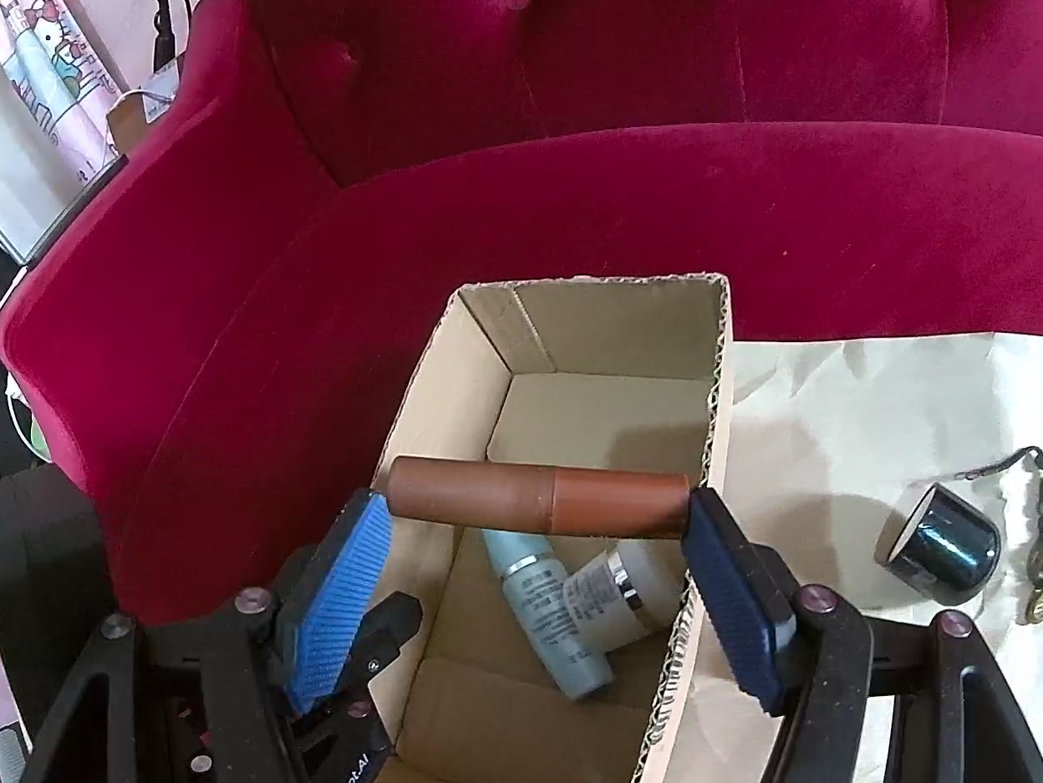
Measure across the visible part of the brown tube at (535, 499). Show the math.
Real size ≈ 1.6 cm
Opposite edges: (533, 534), (538, 465)
Size in pixels = √((538 - 533)² + (534 - 465)²) = 69 px
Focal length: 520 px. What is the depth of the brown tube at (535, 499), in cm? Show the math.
Distance = focal length · real size / size in pixels = 520 · 1.6 / 69 = 12.1 cm
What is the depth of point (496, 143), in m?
0.451
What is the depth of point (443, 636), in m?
0.196
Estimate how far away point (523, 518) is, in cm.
11.2
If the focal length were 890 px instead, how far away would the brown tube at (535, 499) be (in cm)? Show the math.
Distance = focal length · real size / size in pixels = 890 · 1.6 / 69 = 20.6 cm
